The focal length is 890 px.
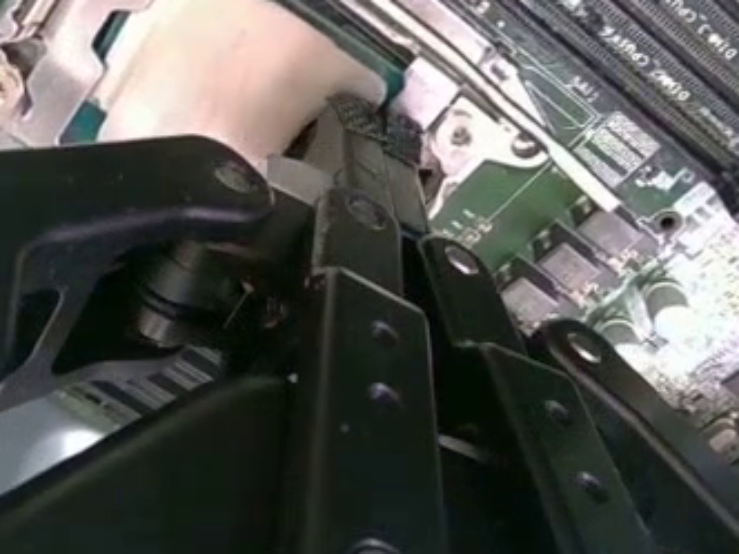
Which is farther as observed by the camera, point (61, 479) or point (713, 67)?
point (713, 67)

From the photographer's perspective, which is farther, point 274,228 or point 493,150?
point 493,150

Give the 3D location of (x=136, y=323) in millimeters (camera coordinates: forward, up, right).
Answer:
(108, -6, -29)

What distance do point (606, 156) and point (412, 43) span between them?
0.042m

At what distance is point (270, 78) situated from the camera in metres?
0.148

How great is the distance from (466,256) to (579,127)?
0.046m

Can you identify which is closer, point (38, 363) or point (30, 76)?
point (38, 363)

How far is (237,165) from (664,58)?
0.259 ft

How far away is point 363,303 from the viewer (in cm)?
9.7

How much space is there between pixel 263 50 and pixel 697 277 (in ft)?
0.313

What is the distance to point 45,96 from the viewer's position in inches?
5.97

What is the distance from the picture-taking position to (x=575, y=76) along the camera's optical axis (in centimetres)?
15.4

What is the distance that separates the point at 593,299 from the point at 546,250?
0.020 m

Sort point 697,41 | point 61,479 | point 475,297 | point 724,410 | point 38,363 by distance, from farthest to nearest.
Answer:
point 724,410 > point 697,41 > point 475,297 > point 38,363 > point 61,479

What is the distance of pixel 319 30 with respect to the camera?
0.144m

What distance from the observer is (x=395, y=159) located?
0.466ft

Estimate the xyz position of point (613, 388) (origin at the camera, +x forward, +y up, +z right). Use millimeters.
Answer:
(117, -14, 31)

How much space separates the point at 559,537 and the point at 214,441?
0.031m

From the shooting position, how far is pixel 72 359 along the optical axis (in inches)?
4.08

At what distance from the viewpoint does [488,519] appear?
0.088 m

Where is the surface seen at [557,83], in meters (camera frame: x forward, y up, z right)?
(0.154, 0.034, 0.033)

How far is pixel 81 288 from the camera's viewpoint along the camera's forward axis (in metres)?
0.094

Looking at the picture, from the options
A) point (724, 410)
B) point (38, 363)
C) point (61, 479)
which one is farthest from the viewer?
point (724, 410)
